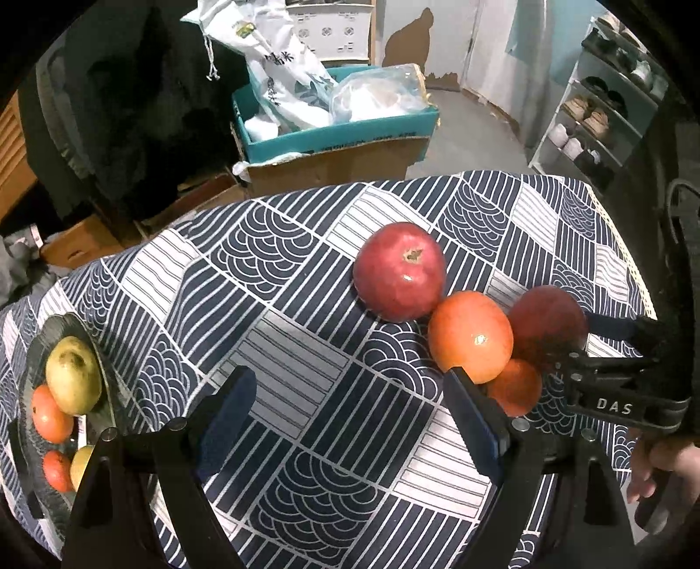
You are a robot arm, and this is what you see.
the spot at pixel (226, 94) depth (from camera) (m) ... 0.369
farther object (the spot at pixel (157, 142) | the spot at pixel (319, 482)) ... spot at pixel (157, 142)
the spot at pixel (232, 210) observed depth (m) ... 0.223
